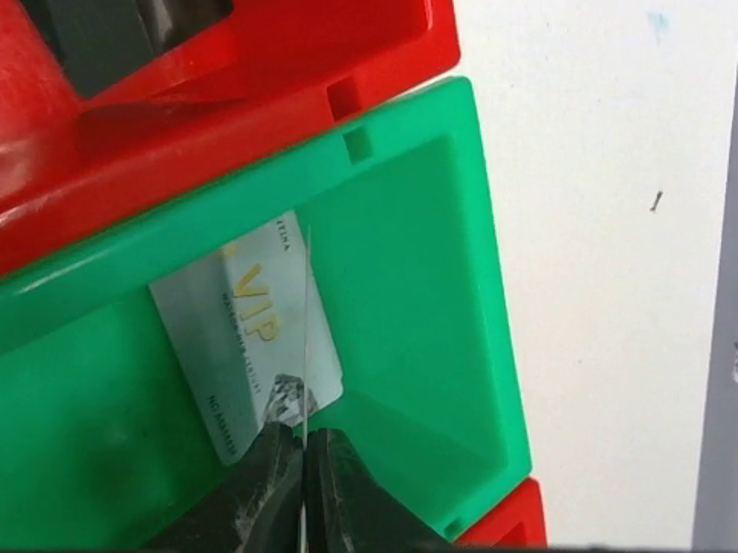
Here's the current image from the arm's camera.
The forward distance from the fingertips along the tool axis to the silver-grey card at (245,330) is 6.4 centimeters.
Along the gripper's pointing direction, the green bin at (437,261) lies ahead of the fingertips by 4.6 centimeters.
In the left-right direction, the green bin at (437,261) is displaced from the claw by 3.4 centimeters to the right.
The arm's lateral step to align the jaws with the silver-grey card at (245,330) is 2.1 centimeters to the left.
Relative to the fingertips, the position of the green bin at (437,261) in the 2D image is higher.
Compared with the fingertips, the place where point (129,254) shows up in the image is higher.
